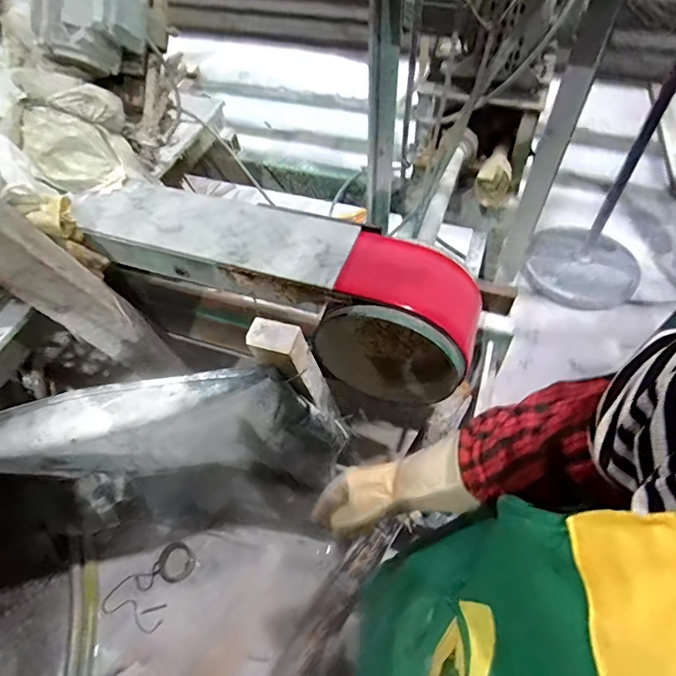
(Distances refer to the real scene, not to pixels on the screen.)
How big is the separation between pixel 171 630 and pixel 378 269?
39.88 inches

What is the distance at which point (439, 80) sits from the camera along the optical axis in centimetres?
107.7

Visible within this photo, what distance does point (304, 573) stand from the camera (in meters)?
1.174

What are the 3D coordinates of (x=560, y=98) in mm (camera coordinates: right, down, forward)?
(428, -461, 881)

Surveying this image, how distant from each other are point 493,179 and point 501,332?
37.1cm

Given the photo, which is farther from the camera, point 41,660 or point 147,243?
point 41,660

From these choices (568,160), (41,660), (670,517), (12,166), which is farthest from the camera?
(568,160)

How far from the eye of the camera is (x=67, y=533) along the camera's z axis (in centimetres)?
118.9

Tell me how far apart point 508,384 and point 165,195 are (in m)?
1.150

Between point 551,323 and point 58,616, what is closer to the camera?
point 58,616

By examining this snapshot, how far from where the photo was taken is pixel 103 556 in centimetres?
120.8

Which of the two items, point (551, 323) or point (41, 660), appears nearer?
point (41, 660)

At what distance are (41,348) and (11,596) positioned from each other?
742mm

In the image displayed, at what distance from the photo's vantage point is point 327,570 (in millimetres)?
1173

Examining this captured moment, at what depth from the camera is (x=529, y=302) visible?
1599mm

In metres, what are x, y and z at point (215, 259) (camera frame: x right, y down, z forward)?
(-0.203, -0.129, 0.756)

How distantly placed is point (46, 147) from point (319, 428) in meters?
0.725

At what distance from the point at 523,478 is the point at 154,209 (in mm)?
767

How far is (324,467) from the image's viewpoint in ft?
3.346

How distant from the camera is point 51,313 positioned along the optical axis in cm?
78.4

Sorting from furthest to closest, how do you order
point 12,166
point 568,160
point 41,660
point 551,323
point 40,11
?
point 568,160, point 551,323, point 41,660, point 40,11, point 12,166

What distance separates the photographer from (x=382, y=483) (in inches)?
20.48

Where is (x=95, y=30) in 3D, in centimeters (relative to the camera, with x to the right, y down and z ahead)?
(-44.1, -56.0, 83.3)
